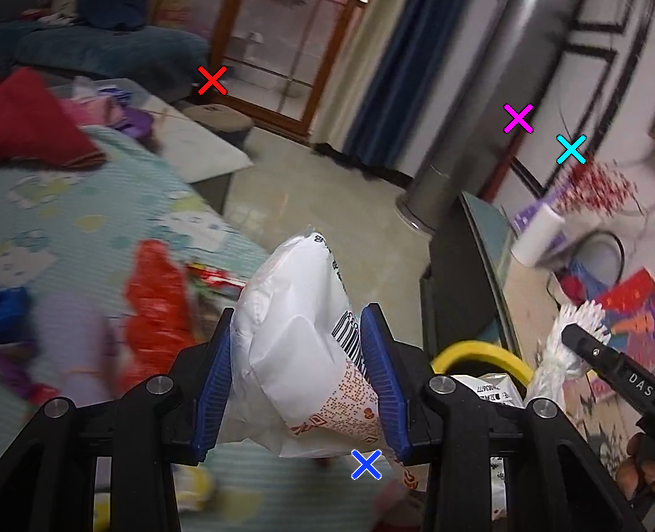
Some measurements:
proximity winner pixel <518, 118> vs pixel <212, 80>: pixel <518, 118>
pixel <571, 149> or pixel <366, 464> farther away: pixel <571, 149>
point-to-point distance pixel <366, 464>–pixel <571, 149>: 1.56 m
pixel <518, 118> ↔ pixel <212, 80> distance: 1.96 m
